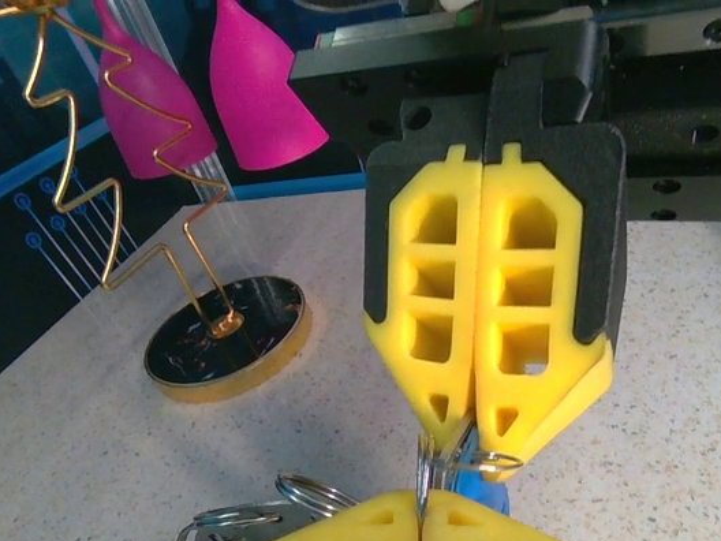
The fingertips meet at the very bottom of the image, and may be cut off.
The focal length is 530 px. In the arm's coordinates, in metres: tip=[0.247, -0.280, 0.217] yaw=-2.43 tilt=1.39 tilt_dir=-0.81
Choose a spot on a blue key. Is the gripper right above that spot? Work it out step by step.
Blue key: pixel (482, 484)
Going straight down, the gripper lands: below the picture
Gap right in the picture: about 0.010 m
Gap up in the picture: about 0.016 m
Picture right, in the arm's axes = (cos(yaw), sin(yaw)) = (cos(-2.43), sin(-2.43)) = (-0.757, -0.653)
Picture up, in the arm's axes = (-sin(yaw), cos(yaw)) = (0.653, -0.757)
Move = gap right * picture right + gap up * picture up = 0.010 * (-0.757, -0.653) + 0.016 * (0.653, -0.757) = (0.003, -0.019) m
New position = tip + move = (0.247, -0.280) + (0.003, -0.019) = (0.250, -0.299) m
Distance to move = sqrt(0.003^2 + (-0.019)^2) = 0.019 m
Lined up (within 0.02 m)? 0.019 < 0.02, so yes
